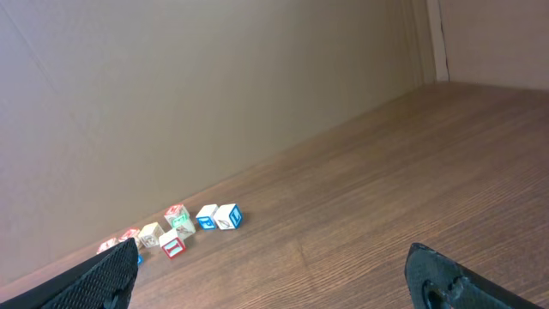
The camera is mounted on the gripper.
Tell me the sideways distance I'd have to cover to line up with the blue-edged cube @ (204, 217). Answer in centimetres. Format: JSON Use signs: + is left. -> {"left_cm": 11.7}
